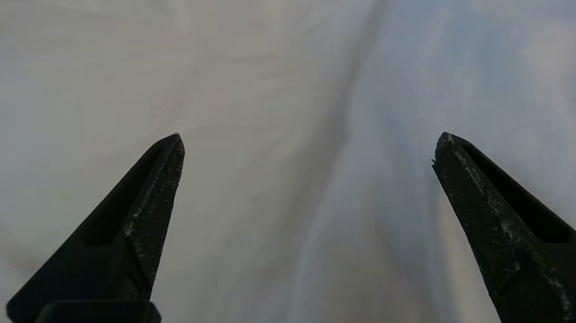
the spot at column 59, row 156 range from camera ... 9.5 in
the spot at column 85, row 285 range from camera ... 2.6 in
dist the spot at column 279, row 119 to the spot at column 298, row 168 ... 1.8 in
measured depth of the spot at column 290, row 173 ... 9.8 in
